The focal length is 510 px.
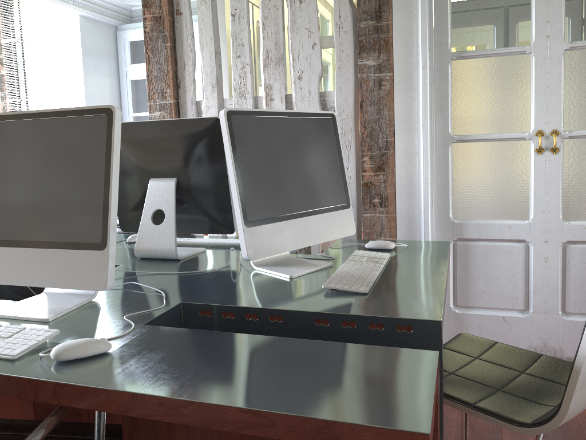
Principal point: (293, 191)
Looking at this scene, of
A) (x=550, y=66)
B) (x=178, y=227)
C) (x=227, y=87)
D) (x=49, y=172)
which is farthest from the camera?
(x=227, y=87)

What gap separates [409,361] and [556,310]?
6.47 feet

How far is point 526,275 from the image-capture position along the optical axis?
2.53 metres

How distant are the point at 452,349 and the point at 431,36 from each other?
5.13 ft

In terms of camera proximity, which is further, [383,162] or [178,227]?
[383,162]

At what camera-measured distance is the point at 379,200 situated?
2666 millimetres

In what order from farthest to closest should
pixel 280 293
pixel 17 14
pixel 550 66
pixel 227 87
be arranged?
1. pixel 17 14
2. pixel 227 87
3. pixel 550 66
4. pixel 280 293

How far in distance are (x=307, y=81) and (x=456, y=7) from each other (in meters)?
0.83

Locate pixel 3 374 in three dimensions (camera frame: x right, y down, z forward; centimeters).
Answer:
(-51, 32, 89)

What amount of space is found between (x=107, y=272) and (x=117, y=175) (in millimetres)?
218

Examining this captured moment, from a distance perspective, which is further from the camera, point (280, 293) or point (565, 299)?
point (565, 299)

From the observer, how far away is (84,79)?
20.5 ft

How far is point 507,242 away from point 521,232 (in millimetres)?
82

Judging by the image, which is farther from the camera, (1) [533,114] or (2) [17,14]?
(2) [17,14]

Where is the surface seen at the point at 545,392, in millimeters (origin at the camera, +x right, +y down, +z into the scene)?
(649, 516, 1305)

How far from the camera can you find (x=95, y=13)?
248 inches

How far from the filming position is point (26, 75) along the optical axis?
11.5 ft

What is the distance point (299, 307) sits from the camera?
1.19 m

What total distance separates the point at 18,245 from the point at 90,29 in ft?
19.3

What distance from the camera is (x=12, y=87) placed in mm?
3451

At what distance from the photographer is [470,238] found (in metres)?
2.58

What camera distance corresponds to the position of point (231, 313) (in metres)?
1.22

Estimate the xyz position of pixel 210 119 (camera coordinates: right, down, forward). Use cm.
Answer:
(-28, -24, 170)
